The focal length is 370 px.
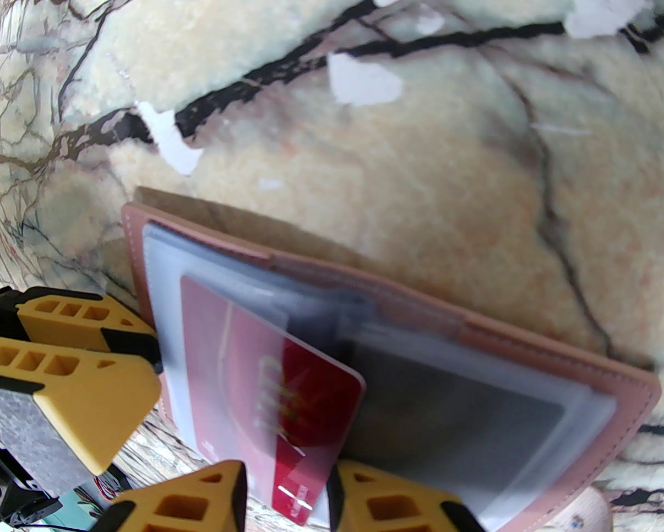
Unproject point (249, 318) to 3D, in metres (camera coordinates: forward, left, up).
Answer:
(0.084, 0.019, -0.012)

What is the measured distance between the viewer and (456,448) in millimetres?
77

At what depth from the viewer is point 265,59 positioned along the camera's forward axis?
71mm

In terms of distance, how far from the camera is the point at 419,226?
72 millimetres

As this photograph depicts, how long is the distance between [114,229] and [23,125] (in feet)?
0.347

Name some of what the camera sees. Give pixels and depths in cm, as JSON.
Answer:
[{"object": "red credit card", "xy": [281, 385], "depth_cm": 8.6}]

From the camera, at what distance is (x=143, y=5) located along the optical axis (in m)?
0.077

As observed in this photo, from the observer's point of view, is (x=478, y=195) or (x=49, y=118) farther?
(x=49, y=118)

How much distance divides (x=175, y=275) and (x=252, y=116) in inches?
1.84

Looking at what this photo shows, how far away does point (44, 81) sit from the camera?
0.111 metres

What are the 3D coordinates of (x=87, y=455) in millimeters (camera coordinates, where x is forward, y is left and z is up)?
(80, 71, -57)

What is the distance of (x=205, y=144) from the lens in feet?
0.283

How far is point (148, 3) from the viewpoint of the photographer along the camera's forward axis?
76mm

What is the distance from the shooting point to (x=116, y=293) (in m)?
0.132

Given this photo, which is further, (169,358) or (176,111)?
(169,358)

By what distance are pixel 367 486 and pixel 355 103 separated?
0.079 m

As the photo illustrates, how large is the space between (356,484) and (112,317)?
0.328 ft

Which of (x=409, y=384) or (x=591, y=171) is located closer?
(x=591, y=171)
